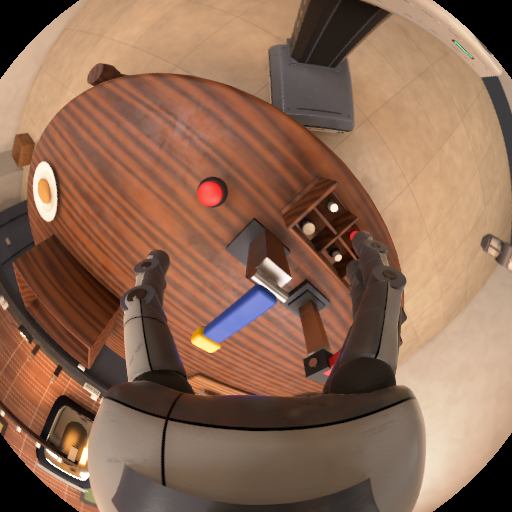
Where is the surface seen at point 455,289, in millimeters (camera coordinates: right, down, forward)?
(2980, 500, 1619)

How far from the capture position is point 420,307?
5.678 feet

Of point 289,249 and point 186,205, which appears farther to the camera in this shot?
point 289,249

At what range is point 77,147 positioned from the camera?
0.339m

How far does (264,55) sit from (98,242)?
143.0 cm

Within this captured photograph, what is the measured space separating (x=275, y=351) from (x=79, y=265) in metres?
0.922

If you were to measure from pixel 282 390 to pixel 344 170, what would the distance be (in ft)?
3.918

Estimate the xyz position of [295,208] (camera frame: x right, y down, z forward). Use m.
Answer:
(0.081, -0.098, 0.372)

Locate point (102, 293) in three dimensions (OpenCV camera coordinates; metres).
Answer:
(-0.619, 0.151, 0.568)

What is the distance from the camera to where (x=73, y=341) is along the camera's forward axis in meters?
0.546

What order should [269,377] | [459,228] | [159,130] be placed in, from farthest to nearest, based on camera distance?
[459,228], [269,377], [159,130]

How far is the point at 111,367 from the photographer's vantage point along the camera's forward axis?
1.196m

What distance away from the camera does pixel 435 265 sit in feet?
4.699

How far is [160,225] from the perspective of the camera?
0.476 meters

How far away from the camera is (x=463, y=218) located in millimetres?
1144

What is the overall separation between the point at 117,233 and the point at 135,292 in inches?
22.43

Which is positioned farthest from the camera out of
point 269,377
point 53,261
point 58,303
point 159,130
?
point 269,377

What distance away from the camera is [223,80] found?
2.702 feet

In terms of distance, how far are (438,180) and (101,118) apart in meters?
2.250

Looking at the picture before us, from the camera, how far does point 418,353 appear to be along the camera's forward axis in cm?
227.8

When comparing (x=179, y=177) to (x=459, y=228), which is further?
(x=459, y=228)

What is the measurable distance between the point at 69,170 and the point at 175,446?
803mm

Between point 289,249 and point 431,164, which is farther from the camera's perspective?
point 431,164
